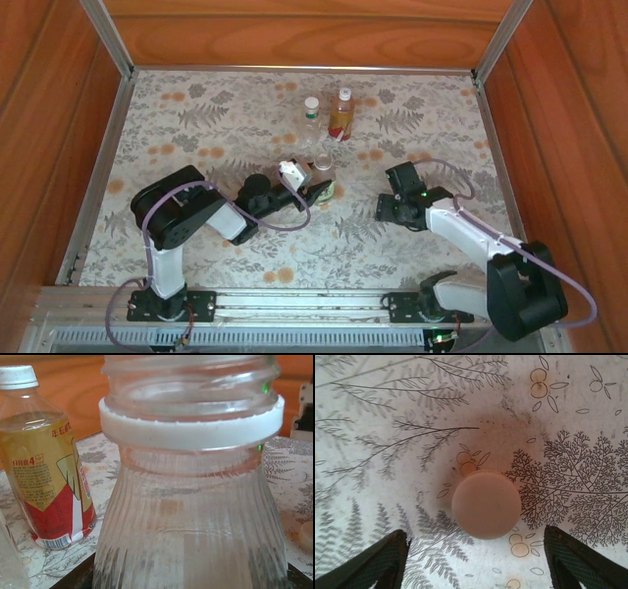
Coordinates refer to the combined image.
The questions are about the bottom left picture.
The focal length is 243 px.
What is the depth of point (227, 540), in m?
0.062
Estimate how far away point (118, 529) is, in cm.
6.7
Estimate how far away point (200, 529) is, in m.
0.062
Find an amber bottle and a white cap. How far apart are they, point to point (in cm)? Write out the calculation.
Amber bottle: at (40, 481), depth ≈ 22.2 cm
White cap: at (15, 376), depth ≈ 19.7 cm
Offset in the image plane ≈ 8.8 cm
Depth offset = 22.2 - 19.7 = 2.5 cm
Straight-line distance = √(offset in the image plane² + depth offset²) = √(8.8² + 2.5²) = 9.1 cm
